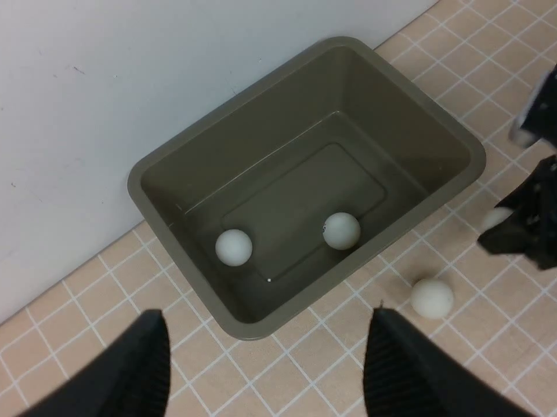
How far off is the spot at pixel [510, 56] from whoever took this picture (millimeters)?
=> 676
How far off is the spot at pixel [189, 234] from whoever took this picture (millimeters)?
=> 585
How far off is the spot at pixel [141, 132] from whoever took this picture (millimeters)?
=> 515
